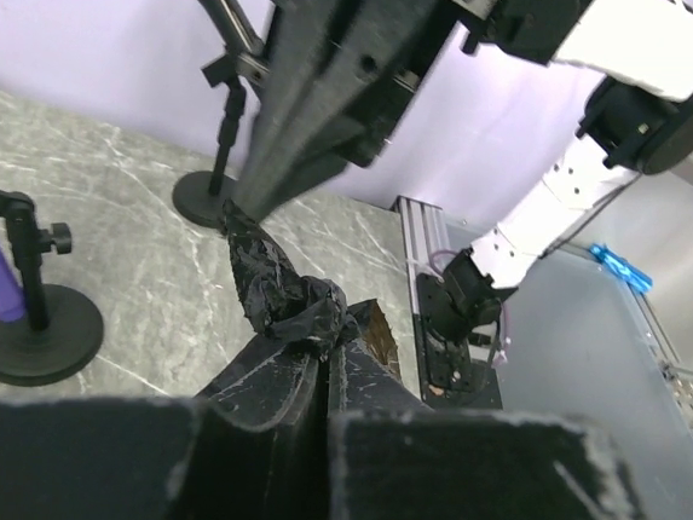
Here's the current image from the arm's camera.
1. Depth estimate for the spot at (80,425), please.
3.3 cm, roughly.
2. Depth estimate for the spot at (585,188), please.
47.5 cm, roughly.
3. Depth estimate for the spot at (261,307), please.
13.0 cm, roughly.
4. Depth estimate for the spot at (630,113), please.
43.0 cm, roughly.
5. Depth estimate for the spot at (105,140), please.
70.6 cm, roughly.
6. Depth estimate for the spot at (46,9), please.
65.2 cm, roughly.
